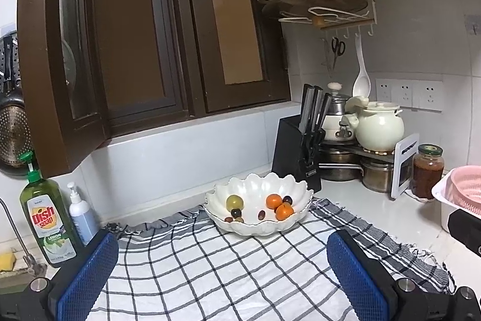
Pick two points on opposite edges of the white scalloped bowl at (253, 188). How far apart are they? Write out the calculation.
Real span: about 27.4 cm
Edge pixels: (204, 205), (310, 203)
Apparent span = sqrt((310 - 204)^2 + (205 - 203)^2) = 106 px
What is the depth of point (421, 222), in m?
0.477
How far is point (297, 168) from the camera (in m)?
0.709
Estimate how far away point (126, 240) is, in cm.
60.8
